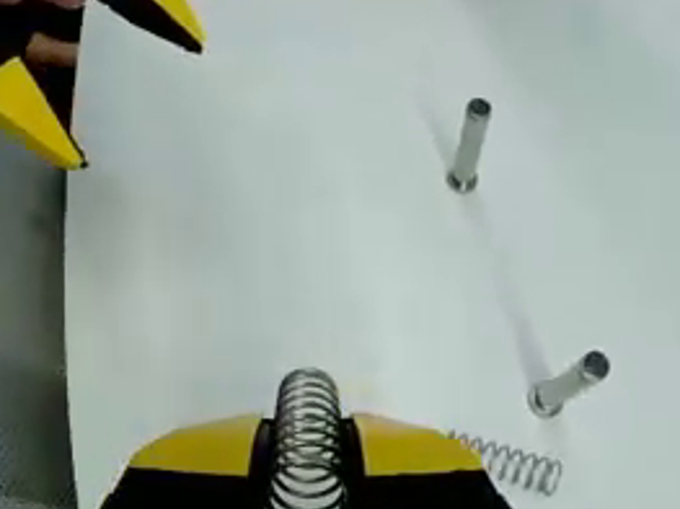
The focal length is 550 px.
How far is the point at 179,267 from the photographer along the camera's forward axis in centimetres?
26.7

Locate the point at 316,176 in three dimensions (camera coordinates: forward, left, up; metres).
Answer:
(0.289, 0.012, 0.041)

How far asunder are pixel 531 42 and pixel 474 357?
0.217m

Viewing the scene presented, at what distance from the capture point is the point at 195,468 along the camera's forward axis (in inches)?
3.48

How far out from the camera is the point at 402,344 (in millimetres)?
246

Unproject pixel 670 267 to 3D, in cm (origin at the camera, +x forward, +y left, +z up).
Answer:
(25.4, -17.6, -1.2)

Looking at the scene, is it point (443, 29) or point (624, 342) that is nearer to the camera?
point (624, 342)

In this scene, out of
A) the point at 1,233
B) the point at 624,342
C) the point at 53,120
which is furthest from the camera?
the point at 1,233

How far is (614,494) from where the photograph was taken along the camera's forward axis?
0.680ft

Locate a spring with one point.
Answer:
(303, 476)

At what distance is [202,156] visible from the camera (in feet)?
0.980

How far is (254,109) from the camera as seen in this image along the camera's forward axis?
0.313 metres

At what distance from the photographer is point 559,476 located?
21.4 cm

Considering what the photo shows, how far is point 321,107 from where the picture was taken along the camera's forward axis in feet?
1.021

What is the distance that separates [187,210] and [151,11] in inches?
4.46

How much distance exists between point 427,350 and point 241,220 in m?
0.114

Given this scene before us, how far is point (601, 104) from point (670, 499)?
0.756 feet

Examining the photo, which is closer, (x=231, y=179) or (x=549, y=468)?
(x=549, y=468)
